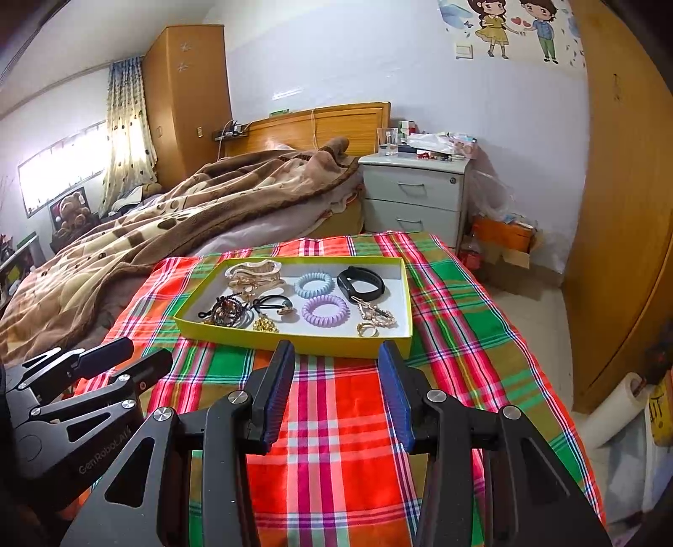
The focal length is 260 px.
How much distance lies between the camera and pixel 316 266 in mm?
376

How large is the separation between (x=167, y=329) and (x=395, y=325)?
1.008ft

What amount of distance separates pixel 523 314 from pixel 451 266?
2.871 ft

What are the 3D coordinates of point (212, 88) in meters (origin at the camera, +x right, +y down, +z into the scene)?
(-1.030, -1.631, 1.543)

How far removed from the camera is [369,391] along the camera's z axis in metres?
0.221

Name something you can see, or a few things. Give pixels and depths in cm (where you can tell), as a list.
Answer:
- purple spiral tie [325,310]
- blue spiral tie [313,285]
- wooden wardrobe [623,211]
- orange box [503,236]: 94.7 cm
- shallow yellow tray [298,341]
- plaid cloth [337,421]: 19.9 cm

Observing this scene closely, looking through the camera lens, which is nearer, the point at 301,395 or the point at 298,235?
the point at 301,395

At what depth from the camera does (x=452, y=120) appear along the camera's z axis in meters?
1.009

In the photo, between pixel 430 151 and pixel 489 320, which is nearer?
pixel 489 320

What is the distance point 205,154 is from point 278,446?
7.293 ft

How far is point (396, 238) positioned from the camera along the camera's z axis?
465 millimetres

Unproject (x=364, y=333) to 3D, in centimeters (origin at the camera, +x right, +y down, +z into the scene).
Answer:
(3.3, 5.6, 27.9)

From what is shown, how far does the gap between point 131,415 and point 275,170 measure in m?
1.258

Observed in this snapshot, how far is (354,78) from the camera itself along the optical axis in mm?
1153

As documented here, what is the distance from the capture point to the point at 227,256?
469mm

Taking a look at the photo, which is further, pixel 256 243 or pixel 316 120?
pixel 316 120

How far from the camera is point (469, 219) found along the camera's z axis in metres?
1.009

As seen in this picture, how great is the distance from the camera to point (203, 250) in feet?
1.982
